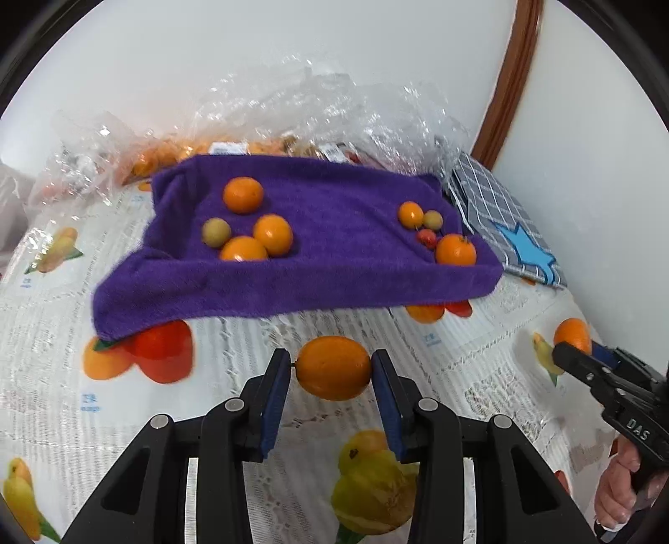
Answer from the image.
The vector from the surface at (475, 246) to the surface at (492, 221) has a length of 15.9 cm.
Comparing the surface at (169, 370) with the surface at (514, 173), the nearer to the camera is the surface at (169, 370).
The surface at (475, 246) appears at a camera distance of 26.8 cm.
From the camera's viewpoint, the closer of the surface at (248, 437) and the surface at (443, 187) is the surface at (248, 437).
